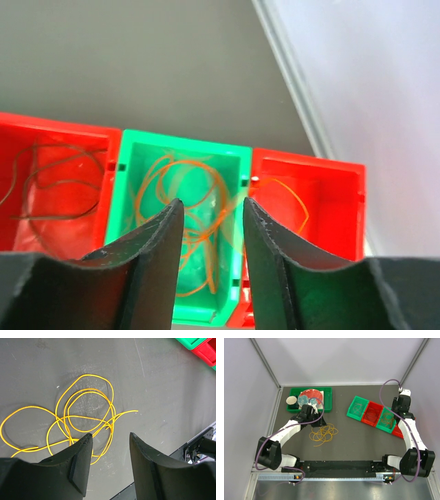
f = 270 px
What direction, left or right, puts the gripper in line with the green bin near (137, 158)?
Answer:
left
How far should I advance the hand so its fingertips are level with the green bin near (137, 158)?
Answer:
0.099 metres
